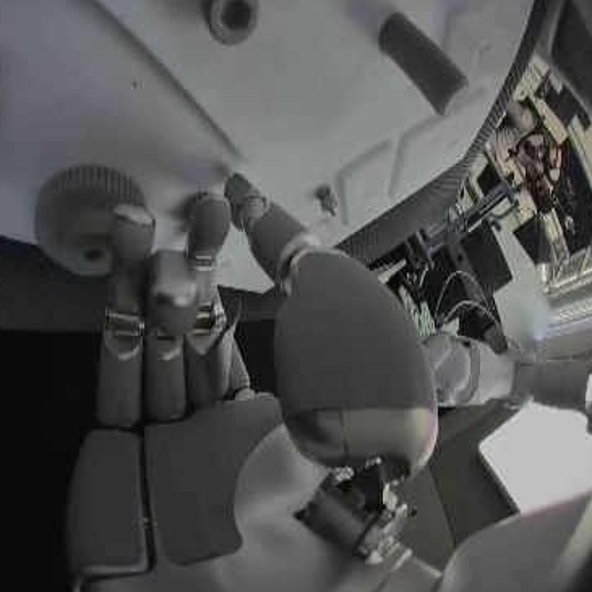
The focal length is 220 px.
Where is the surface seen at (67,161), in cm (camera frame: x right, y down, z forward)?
(-9.1, -4.3, 4.8)

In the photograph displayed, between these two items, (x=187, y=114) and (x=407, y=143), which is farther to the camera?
(x=407, y=143)

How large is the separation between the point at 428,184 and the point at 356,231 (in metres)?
0.141

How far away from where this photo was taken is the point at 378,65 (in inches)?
3.13

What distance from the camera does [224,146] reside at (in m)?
0.093

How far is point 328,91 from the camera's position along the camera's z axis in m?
0.084

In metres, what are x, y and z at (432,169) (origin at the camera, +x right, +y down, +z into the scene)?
(0.189, -0.128, 0.247)

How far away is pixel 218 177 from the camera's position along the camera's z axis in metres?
0.108

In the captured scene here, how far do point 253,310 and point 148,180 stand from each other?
16.23 inches

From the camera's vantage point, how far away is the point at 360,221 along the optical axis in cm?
29.4

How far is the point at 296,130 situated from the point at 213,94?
47 millimetres

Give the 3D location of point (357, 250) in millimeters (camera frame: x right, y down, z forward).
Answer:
(131, -74, 450)

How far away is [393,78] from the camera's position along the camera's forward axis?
3.77 inches

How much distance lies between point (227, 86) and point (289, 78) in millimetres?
26

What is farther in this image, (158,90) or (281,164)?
(281,164)

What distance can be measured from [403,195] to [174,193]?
0.960ft

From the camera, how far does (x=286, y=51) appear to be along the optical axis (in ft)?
0.191

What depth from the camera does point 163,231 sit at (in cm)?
11.9

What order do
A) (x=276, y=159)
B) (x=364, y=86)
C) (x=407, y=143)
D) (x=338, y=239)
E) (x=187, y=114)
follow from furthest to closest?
1. (x=338, y=239)
2. (x=407, y=143)
3. (x=276, y=159)
4. (x=364, y=86)
5. (x=187, y=114)

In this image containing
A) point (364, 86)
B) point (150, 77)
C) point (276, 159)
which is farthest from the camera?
point (276, 159)

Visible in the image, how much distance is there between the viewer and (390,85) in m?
0.094

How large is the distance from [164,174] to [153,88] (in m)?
0.040

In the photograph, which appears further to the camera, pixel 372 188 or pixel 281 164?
pixel 372 188
